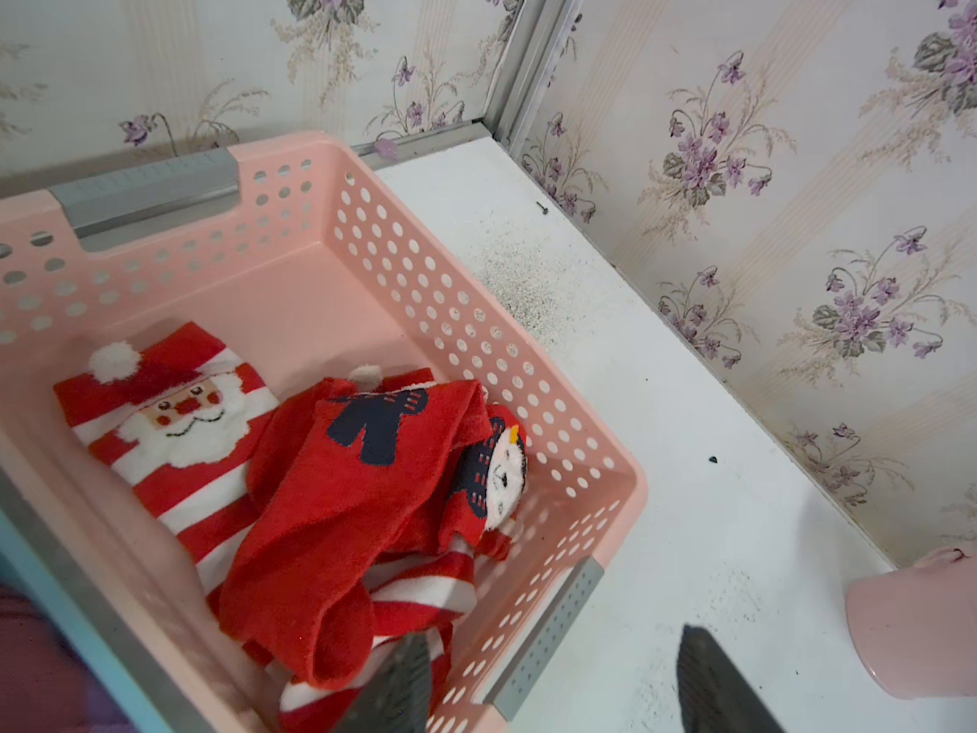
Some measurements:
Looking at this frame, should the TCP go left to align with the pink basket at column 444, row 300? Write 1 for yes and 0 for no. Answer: 1
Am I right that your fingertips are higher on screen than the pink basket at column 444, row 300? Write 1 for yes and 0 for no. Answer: 0
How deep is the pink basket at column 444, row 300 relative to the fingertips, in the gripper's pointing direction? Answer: 9.9 in
